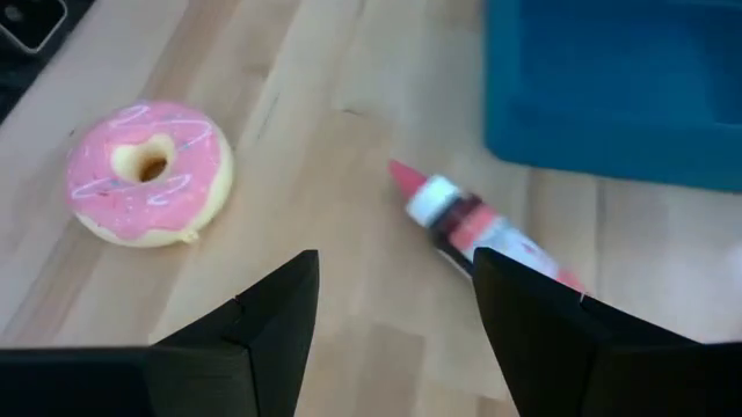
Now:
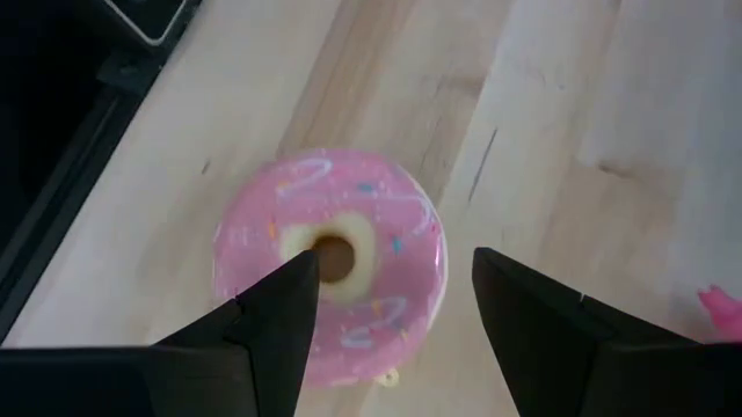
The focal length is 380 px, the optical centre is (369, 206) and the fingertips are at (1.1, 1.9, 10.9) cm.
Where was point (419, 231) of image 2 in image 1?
[201, 138]
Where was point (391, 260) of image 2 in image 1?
[182, 155]
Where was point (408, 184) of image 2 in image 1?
[197, 115]
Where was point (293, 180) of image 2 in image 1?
[122, 118]
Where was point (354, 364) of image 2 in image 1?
[155, 214]
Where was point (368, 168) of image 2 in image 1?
[171, 107]
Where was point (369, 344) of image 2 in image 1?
[165, 202]
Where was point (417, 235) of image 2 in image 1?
[200, 140]
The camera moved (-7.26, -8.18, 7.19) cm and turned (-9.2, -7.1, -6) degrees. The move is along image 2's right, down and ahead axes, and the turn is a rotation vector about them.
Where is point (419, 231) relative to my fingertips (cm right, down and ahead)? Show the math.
Same point in image 1: (201, 138)
Lens distortion: small
Without the rotation = (201, 138) rotated by (9.2, 7.1, 6) degrees = (260, 62)
Parallax in y = 62 − 231 = -169 px
Pixels from centre = 62 − 206 = -144 px
Depth = (focal length × move down − pixels from centre × move ahead) ÷ parallax = (380 × (-8.18) − (-144) × 7.19) ÷ (-169) = (-3108.4 − (-1035.36)) ÷ (-169) = -2073.04 ÷ (-169) = 12.3 cm
Right of the camera = (x − centre x) × depth ÷ focal length = (419 − 369) × 12.3 ÷ 380 = 1.6 cm
Down from the camera = (y − centre y) × depth ÷ focal length = (231 − 206) × 12.3 ÷ 380 = 0.8 cm
From the fingertips = (right, down, depth) − fingertips = (1.6, 0.8, 12.3) − (1.1, 1.9, 10.9) = (0.5, -1.1, 1.4) cm
If I closed now, would that point be between the fingertips? no
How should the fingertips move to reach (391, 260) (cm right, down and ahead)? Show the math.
Same point in image 1: (182, 155)
Lens distortion: small
Without the rotation = (182, 155) rotated by (9.2, 7.1, 6) degrees = (241, 78)
Parallax in y = 78 − 260 = -182 px
Pixels from centre = 78 − 206 = -128 px
Depth = (focal length × move down − pixels from centre × move ahead) ÷ parallax = (380 × (-8.18) − (-128) × 7.19) ÷ (-182) = (-3108.4 − (-920.32)) ÷ (-182) = -2188.08 ÷ (-182) = 12.0 cm
Right of the camera = (x − centre x) × depth ÷ focal length = (391 − 369) × 12.0 ÷ 380 = 0.7 cm
Down from the camera = (y − centre y) × depth ÷ focal length = (260 − 206) × 12.0 ÷ 380 = 1.7 cm
From the fingertips = (right, down, depth) − fingertips = (0.7, 1.7, 12.0) − (1.1, 1.9, 10.9) = (-0.4, -0.2, 1.1) cm
If I closed now, would that point be between the fingertips? maybe
